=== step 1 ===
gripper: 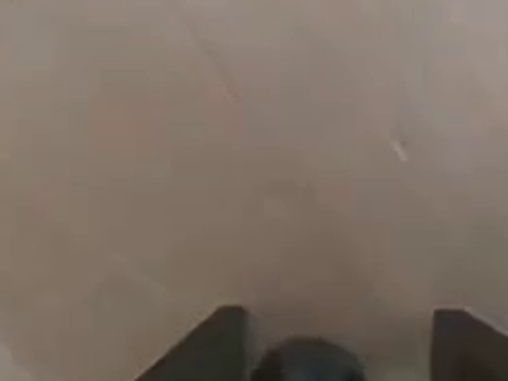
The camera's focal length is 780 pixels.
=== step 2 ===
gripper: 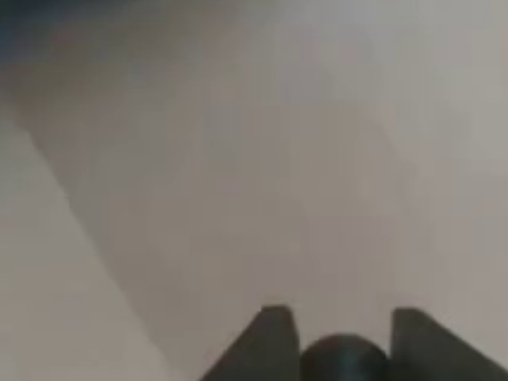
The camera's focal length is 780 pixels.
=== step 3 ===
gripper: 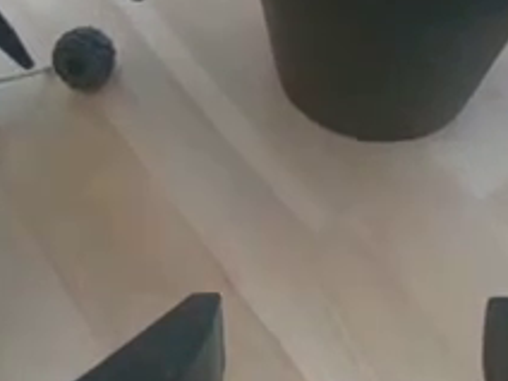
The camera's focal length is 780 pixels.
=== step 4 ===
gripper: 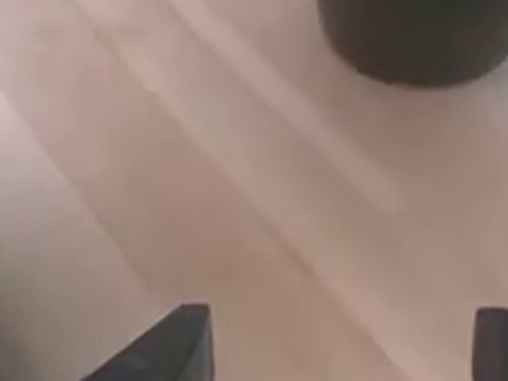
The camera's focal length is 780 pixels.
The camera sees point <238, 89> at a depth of 0.317 m.
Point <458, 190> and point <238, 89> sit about 0.097 m from each other.
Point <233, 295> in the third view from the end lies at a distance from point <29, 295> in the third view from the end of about 0.040 m.
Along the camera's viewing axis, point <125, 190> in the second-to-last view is 0.289 m out.
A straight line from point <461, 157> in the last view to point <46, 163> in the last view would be 0.157 m long.
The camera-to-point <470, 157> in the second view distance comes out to 0.148 m.
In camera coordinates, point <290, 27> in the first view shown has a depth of 0.104 m.
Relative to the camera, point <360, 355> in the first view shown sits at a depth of 0.110 m.
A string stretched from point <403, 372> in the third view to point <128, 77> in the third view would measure 0.163 m.
